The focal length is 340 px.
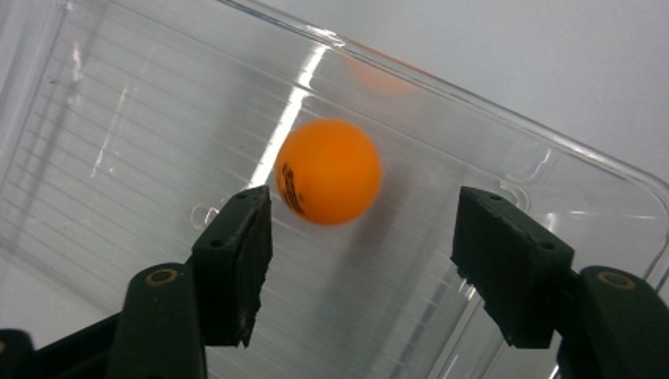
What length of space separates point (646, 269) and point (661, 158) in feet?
0.143

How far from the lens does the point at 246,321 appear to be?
0.077m

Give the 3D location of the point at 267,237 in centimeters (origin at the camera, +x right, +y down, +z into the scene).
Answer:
(-1.8, 1.4, 9.7)

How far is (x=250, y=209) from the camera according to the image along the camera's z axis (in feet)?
0.284

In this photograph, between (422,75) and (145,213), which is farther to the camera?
(145,213)

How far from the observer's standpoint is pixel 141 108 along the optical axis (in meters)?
0.171

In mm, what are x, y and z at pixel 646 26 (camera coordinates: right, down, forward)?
(120, -63, 131)

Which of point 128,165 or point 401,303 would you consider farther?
point 128,165

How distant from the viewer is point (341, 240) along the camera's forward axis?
0.155m

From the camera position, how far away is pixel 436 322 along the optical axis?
148mm

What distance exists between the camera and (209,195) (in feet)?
0.543

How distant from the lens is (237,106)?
6.36 inches

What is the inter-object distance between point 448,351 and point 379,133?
0.100m

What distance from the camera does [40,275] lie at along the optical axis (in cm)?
18.6

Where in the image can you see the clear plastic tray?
[119, 119]

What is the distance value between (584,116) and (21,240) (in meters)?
0.284
